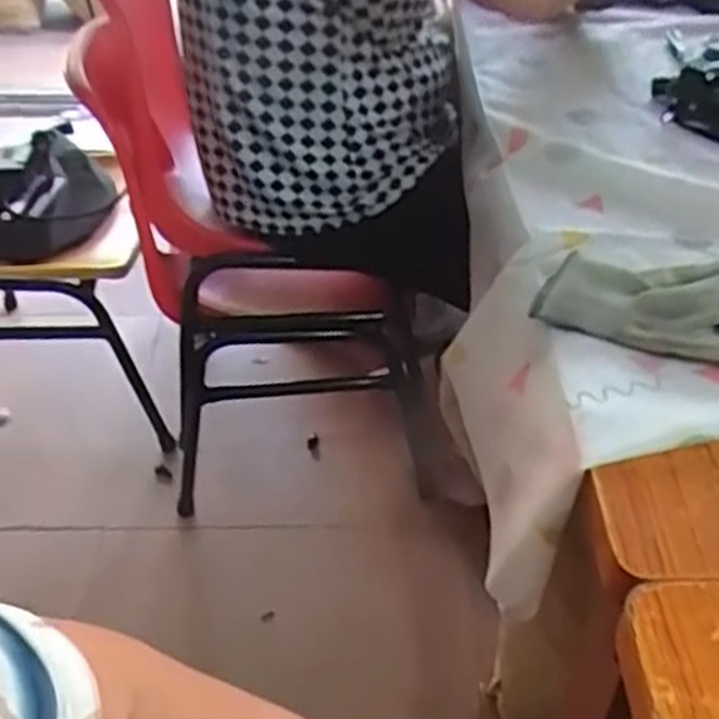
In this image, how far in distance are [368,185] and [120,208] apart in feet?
1.23

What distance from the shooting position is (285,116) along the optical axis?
0.92 metres

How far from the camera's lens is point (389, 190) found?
3.113 feet

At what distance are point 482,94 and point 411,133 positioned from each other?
0.13 metres

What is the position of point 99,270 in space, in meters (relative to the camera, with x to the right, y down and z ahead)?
(-0.326, -0.111, 1.128)

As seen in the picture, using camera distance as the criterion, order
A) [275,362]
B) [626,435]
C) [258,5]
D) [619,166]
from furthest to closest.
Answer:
1. [275,362]
2. [258,5]
3. [619,166]
4. [626,435]

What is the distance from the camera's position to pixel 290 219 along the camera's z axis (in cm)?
96.4

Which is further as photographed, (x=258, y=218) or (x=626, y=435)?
(x=258, y=218)

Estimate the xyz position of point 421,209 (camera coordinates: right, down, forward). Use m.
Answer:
(0.068, -0.163, 0.963)

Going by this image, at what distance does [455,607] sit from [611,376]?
22.93 inches

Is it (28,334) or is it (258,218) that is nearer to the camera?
(258,218)

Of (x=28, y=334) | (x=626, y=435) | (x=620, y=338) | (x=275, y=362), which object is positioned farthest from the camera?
(x=28, y=334)

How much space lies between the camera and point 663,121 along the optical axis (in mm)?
832

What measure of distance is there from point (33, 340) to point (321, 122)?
0.55 metres

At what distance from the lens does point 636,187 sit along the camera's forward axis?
2.338 ft

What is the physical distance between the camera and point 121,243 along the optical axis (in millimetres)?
1152

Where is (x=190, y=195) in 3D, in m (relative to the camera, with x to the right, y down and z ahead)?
(-0.214, -0.208, 1.137)

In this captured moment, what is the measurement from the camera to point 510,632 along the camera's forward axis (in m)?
0.99

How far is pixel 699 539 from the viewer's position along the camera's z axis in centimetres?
45.5

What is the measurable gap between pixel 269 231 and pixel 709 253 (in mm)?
491

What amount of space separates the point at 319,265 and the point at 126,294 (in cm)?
55.6

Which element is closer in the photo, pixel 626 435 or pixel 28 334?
pixel 626 435

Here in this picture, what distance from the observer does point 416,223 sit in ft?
3.17
